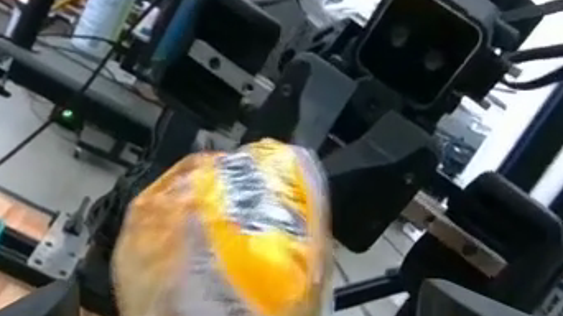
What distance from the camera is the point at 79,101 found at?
102.6 centimetres

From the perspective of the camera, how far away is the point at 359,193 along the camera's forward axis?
0.224 metres

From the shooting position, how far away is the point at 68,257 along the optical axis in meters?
0.627

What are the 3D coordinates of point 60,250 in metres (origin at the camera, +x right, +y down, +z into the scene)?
(-0.276, 0.115, 0.628)

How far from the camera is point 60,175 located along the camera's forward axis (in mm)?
3375

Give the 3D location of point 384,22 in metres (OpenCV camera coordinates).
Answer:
(0.045, -0.060, 0.254)

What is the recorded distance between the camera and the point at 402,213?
0.794ft

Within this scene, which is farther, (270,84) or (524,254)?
(270,84)

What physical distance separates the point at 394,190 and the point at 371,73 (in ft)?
0.211

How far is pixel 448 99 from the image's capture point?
0.838 feet

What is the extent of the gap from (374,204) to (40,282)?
18.67 inches

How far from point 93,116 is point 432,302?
101.7 centimetres

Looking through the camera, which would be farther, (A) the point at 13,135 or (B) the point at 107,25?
(A) the point at 13,135

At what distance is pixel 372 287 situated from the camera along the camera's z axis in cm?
63.0

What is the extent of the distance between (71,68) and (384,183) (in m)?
1.026

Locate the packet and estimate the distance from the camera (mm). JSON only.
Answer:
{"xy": [234, 285], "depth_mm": 98}

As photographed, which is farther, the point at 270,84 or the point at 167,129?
the point at 167,129

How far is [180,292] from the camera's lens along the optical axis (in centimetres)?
10.0
